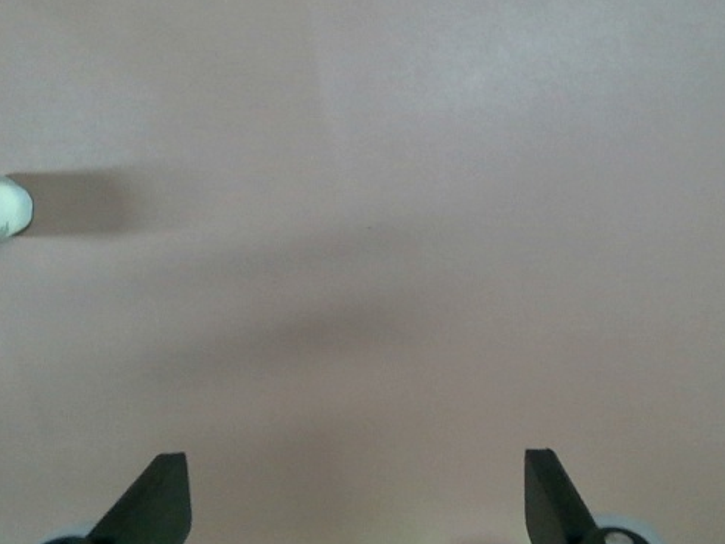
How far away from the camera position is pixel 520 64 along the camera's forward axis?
1.962 feet

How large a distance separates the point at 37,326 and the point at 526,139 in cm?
63.2

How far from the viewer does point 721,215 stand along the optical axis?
0.614 m

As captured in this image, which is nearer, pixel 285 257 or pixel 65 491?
pixel 285 257

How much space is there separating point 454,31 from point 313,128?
0.612 feet

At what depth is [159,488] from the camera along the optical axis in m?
0.136

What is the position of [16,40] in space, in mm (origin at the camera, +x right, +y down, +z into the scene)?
(-385, -259, 646)

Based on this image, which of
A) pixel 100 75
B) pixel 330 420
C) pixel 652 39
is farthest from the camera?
pixel 330 420

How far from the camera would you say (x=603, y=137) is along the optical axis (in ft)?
1.992

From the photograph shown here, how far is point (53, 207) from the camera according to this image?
69.0 cm

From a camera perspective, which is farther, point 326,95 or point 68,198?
point 68,198

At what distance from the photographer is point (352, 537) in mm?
760

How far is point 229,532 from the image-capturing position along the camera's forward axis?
0.776m

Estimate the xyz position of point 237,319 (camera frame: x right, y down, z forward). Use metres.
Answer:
(-0.149, 0.057, 0.701)

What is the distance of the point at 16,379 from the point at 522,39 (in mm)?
738

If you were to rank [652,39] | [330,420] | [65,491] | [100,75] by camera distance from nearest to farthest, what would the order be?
[652,39], [100,75], [330,420], [65,491]

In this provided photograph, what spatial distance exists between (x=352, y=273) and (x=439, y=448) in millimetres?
249

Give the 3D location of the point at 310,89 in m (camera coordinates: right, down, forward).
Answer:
(-0.057, -0.202, 0.628)

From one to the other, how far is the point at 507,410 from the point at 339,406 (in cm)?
20.7

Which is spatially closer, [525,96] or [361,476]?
[525,96]

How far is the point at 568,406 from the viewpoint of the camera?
68.6cm

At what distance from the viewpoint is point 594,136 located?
60.8 cm

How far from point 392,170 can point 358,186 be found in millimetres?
43
